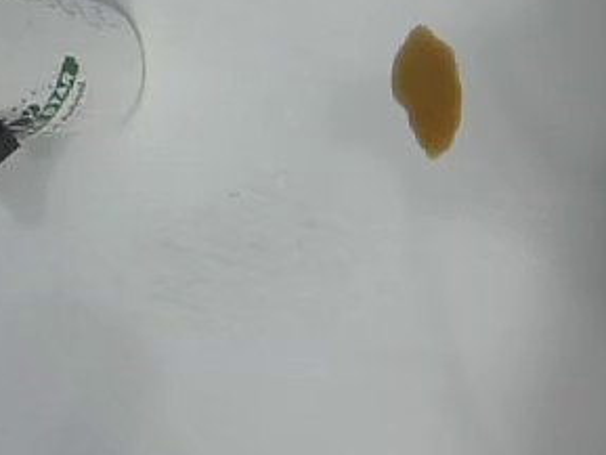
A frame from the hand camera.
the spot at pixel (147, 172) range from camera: 18.9 in
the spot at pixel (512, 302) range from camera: 14.1 in
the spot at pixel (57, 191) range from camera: 20.6 in
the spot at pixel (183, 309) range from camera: 18.4 in
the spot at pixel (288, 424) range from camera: 16.8 in
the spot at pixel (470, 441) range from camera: 14.5 in
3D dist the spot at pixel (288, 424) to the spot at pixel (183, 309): 2.9 in
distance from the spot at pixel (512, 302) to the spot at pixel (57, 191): 9.9 in
